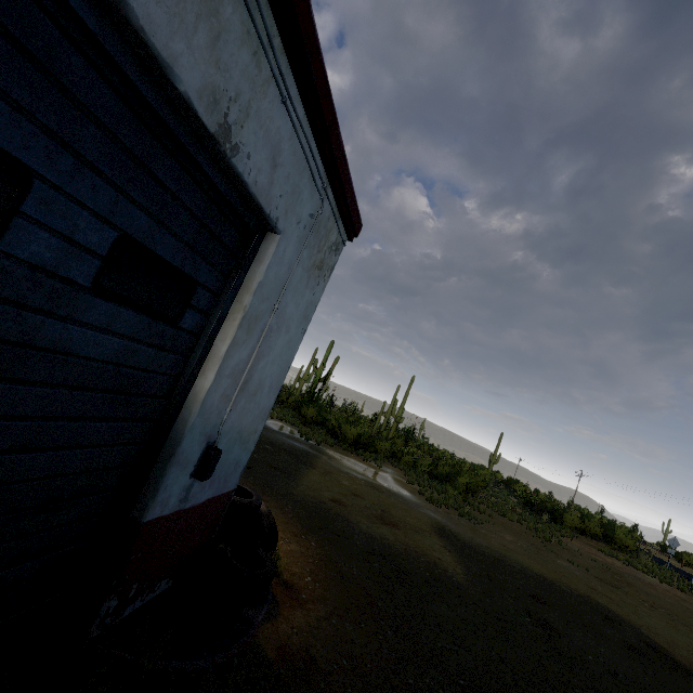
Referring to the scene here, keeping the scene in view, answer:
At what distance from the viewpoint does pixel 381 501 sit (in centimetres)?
1131

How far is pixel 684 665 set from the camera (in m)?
7.90

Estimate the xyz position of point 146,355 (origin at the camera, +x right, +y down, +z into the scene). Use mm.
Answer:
(-1261, 58, 2188)

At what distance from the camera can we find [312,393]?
30125mm

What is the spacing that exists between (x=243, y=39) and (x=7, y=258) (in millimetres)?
1548

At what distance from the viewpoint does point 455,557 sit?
27.6ft

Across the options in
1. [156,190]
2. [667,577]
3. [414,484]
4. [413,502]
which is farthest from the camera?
[667,577]

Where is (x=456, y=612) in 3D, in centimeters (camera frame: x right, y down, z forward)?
(177, 429, 559)

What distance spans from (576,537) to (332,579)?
25877mm

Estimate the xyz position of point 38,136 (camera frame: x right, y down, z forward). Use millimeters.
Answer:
(-1168, -794, 1313)

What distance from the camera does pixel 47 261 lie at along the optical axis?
1.49m

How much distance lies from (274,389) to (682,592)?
89.7ft

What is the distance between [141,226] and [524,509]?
36.3 meters

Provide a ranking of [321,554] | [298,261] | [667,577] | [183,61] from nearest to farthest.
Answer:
[183,61], [298,261], [321,554], [667,577]

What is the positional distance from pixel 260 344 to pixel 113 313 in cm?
139

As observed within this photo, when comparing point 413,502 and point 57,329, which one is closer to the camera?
point 57,329

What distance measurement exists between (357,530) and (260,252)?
272 inches

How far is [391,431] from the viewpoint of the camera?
4659 centimetres

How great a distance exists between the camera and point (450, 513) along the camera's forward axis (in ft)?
48.3

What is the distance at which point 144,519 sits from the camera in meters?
2.49

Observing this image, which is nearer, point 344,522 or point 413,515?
point 344,522

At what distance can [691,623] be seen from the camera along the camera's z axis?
1265cm

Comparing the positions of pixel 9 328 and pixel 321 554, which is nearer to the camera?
pixel 9 328
